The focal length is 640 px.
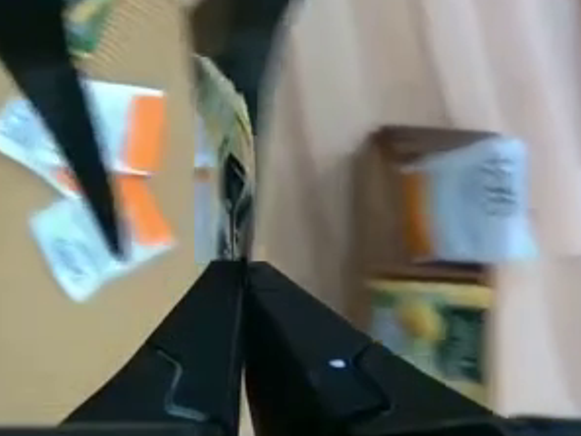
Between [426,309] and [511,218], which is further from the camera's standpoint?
[426,309]

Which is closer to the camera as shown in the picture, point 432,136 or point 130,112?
point 432,136

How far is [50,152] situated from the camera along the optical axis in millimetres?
425

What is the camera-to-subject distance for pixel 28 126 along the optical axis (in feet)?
1.41

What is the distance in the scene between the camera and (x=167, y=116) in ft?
1.45

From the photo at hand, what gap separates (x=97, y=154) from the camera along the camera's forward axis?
16.4 cm

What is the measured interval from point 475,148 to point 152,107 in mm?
212

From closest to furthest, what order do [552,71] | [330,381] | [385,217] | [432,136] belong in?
[330,381], [432,136], [385,217], [552,71]

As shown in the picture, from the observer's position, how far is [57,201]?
0.42 m

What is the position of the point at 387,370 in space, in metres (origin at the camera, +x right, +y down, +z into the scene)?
(0.010, 0.016, 0.072)

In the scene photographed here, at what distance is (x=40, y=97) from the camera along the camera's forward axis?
6.01 inches

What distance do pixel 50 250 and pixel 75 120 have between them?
11.15 inches

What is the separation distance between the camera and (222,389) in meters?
0.07

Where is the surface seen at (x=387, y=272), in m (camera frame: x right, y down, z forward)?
(0.057, 0.032, 0.405)

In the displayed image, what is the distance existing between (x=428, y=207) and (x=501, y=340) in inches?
4.00

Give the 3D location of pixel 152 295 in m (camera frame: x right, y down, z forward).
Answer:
(-0.093, 0.052, 0.421)

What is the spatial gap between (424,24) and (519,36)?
2.56 inches

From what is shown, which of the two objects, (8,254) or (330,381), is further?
(8,254)

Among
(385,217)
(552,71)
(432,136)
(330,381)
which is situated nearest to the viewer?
(330,381)

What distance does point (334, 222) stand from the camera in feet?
1.45

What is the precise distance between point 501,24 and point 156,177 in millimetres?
266

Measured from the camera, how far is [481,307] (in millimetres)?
390

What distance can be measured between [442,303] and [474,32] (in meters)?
0.20
